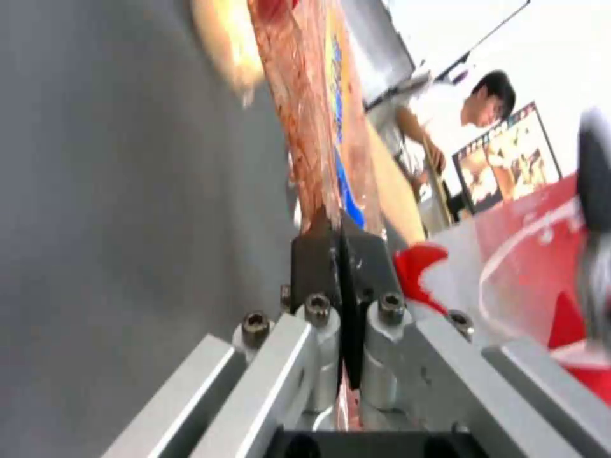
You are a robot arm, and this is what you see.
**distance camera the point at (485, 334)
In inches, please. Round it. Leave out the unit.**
14

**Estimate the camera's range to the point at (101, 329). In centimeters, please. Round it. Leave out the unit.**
13

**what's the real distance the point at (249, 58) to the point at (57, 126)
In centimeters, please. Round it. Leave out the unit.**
15

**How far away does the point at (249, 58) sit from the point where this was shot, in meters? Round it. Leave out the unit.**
0.26

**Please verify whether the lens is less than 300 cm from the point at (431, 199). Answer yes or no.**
Yes

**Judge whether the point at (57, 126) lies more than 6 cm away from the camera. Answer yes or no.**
Yes

